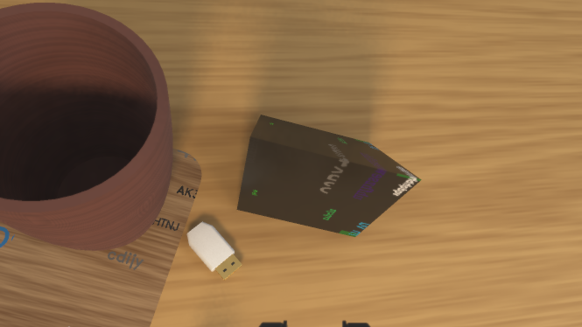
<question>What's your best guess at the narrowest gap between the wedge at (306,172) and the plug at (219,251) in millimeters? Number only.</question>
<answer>19</answer>
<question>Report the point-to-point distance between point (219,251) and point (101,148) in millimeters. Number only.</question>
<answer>95</answer>
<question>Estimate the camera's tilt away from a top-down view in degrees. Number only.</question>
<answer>24</answer>
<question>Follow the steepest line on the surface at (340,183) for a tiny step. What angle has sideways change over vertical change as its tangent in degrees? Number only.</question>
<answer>0</answer>
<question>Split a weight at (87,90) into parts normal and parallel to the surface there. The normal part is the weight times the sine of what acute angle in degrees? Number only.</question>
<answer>6</answer>
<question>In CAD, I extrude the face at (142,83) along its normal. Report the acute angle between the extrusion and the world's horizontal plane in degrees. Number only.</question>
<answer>2</answer>
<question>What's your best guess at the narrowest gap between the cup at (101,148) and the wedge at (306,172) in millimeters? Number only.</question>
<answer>34</answer>
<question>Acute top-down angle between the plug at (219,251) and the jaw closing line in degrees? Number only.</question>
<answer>46</answer>
